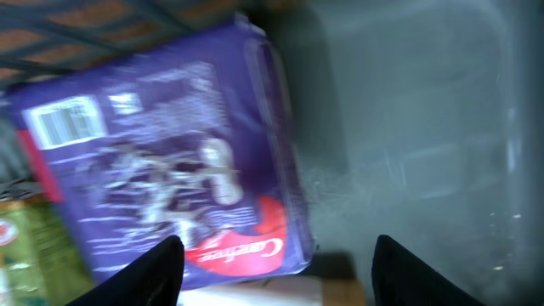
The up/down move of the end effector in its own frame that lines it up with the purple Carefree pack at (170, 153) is 19 millimeters up.
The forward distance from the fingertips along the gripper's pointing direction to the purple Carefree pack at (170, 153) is 38 millimeters.
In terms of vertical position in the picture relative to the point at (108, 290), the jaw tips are further up.
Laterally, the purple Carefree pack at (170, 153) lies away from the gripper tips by 44 millimeters to the left.
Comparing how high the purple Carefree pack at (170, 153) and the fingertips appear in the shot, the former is higher.
